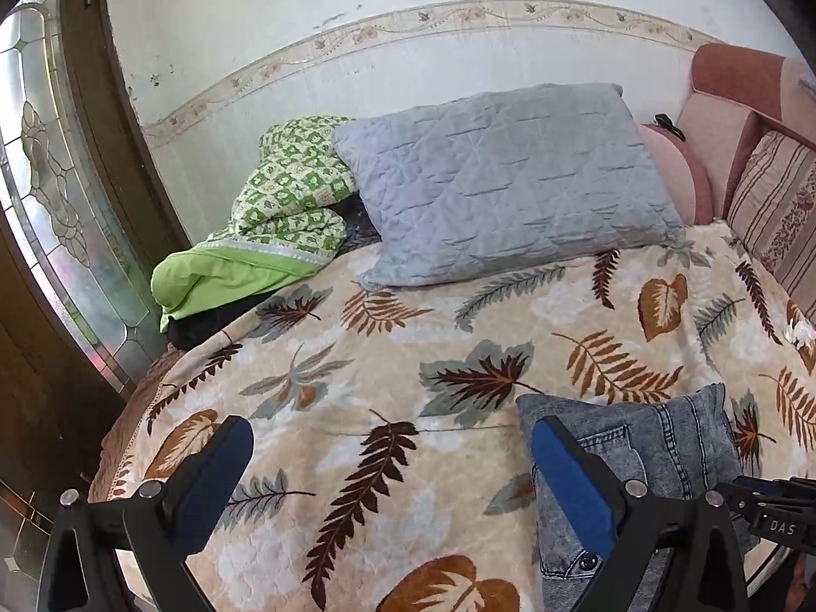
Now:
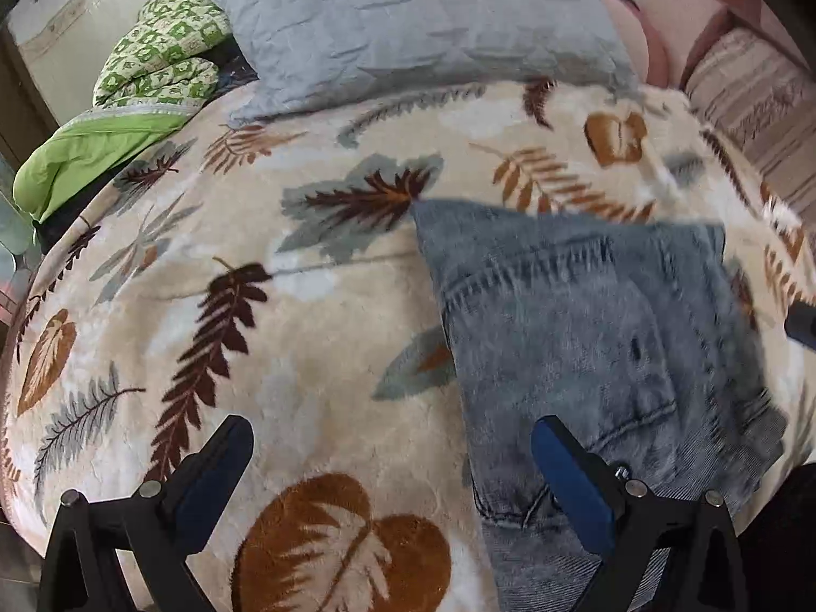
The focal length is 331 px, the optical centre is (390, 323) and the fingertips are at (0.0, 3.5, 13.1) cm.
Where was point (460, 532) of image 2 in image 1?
[528, 589]
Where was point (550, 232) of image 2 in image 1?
[595, 421]
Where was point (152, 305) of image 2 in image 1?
[322, 436]
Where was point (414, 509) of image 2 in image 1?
[502, 575]
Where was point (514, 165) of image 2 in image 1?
[583, 351]
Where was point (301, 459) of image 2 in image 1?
[437, 546]
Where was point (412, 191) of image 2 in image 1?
[513, 376]
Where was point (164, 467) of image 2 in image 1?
[329, 547]
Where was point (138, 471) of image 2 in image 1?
[304, 547]
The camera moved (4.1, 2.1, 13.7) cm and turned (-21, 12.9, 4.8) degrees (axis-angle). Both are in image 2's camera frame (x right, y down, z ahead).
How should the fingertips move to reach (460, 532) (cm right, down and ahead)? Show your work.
In image 1: (528, 589)
Lens distortion: too large to triangulate
Estimated depth ≈ 14.1 cm
Right of the camera ≈ 3.6 cm
Down from the camera ≈ 10.6 cm
Offset = (right, down, depth) − fingertips = (3.6, 10.6, 14.1) − (0.0, 3.5, 13.1) = (3.6, 7.1, 1.0) cm
Would closing now pinch that exact spot? no
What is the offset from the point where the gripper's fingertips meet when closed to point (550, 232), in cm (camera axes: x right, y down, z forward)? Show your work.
In image 1: (595, 421)
Lens distortion: too large to triangulate
Estimated depth ≈ 13.9 cm
Right of the camera ≈ 7.6 cm
Down from the camera ≈ -4.3 cm
Offset = (right, down, depth) − fingertips = (7.6, -4.3, 13.9) − (0.0, 3.5, 13.1) = (7.6, -7.8, 0.8) cm
Would closing now pinch that exact spot? no
